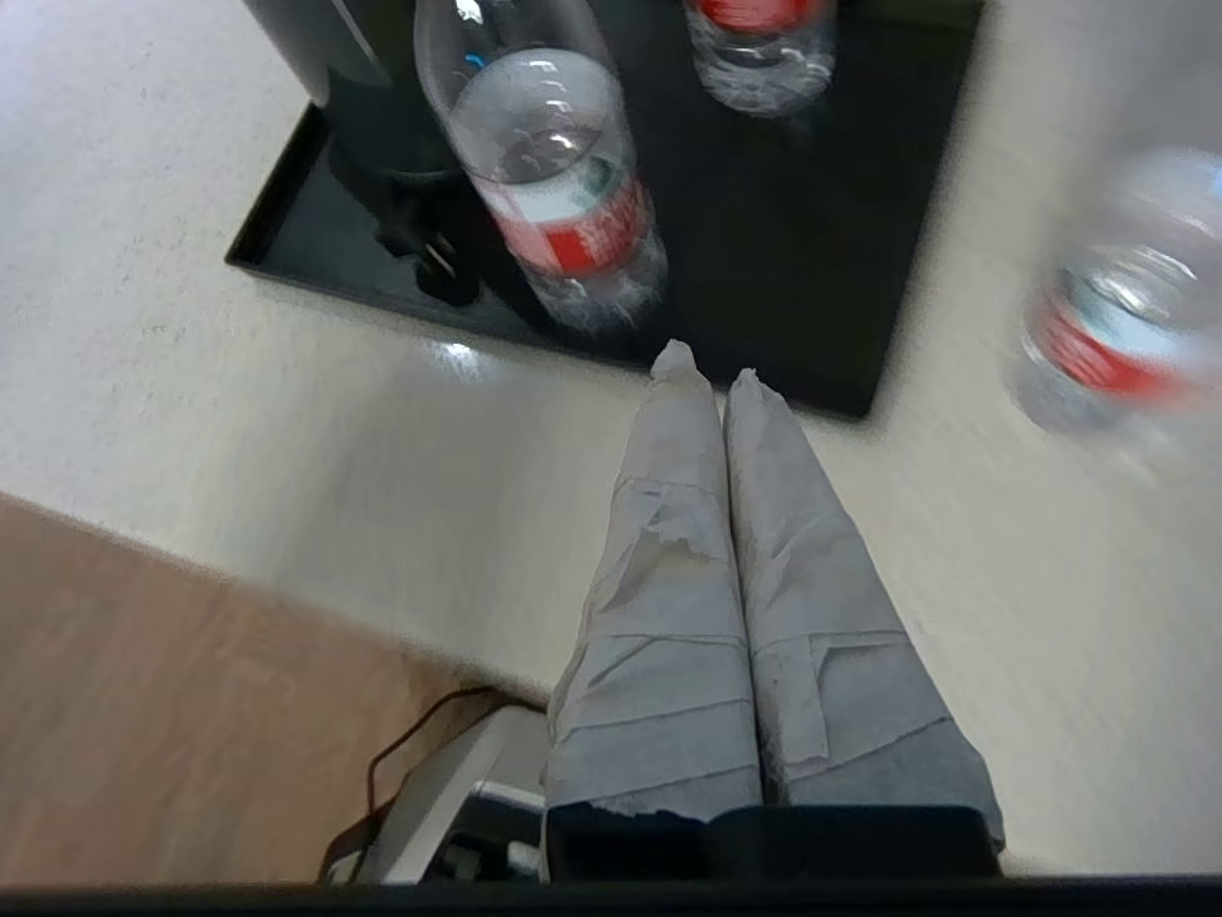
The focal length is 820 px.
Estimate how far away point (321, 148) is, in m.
0.451
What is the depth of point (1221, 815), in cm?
28.7
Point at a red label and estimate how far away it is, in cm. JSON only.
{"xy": [1129, 377], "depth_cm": 26.8}
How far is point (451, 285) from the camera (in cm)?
40.2
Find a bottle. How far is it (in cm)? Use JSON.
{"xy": [761, 40], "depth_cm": 37.0}
